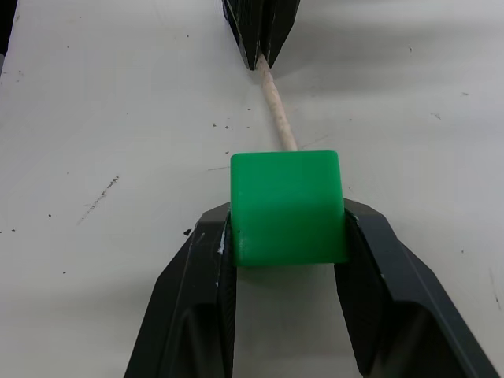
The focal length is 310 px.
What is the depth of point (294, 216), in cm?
7.7
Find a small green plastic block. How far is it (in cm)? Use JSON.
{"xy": [287, 206], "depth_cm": 7.8}
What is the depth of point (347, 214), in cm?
7.9
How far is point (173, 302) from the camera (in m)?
0.060
